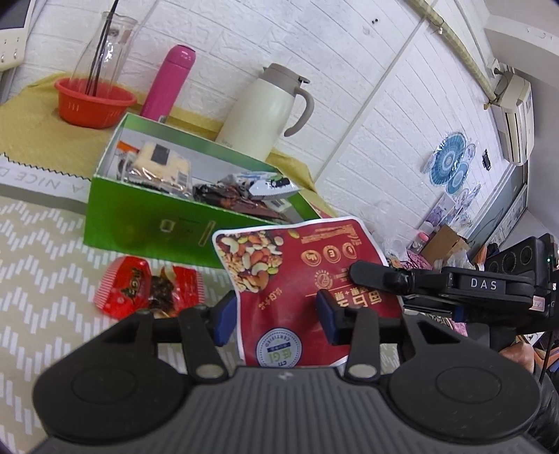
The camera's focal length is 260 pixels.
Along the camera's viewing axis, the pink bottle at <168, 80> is 411 millimetres out.
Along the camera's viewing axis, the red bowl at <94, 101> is 291 millimetres out.
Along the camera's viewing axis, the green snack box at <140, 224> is 190 millimetres out.
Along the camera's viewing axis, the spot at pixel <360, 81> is 676 millimetres out.
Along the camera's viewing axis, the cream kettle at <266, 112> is 519 millimetres out.
